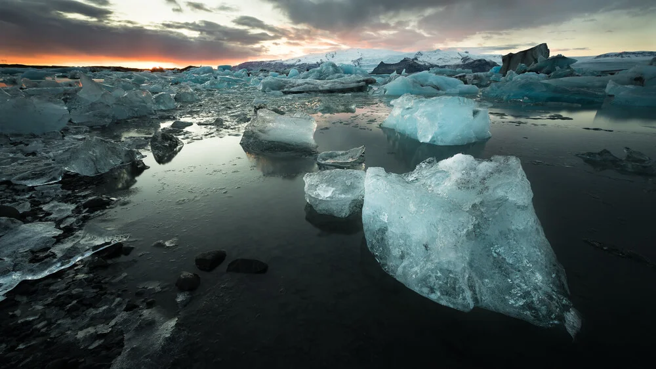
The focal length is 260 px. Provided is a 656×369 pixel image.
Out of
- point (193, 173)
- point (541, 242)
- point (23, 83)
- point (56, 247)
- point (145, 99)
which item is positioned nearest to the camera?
point (541, 242)

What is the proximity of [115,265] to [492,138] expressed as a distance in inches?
215

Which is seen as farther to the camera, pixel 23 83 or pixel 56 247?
pixel 23 83

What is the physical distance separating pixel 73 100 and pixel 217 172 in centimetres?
707

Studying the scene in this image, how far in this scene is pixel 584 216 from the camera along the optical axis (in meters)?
2.11

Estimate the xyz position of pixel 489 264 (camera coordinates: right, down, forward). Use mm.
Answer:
(894, 444, 1468)

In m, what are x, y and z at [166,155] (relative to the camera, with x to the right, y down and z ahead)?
(-2.32, -0.41, 3.80)

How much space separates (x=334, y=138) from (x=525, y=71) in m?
22.7

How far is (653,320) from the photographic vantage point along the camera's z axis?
4.08ft

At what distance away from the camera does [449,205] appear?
59.4 inches

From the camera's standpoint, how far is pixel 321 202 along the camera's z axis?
7.18ft

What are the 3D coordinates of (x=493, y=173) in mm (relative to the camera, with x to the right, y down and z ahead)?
(1186, -80, 1894)

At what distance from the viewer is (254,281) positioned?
1.52 m

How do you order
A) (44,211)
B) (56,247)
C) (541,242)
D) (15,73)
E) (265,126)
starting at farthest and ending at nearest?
(15,73) > (265,126) > (44,211) > (56,247) > (541,242)

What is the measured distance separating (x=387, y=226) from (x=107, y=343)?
154 cm

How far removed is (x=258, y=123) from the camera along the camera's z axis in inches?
171

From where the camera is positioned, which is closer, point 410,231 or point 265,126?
point 410,231

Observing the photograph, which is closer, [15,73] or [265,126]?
[265,126]

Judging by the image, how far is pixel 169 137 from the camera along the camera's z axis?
4.23 meters

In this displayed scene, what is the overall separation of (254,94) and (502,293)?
15745 mm

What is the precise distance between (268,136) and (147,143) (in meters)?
2.19

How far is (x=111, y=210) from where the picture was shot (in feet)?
7.59

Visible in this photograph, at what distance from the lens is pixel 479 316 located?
1.29 metres
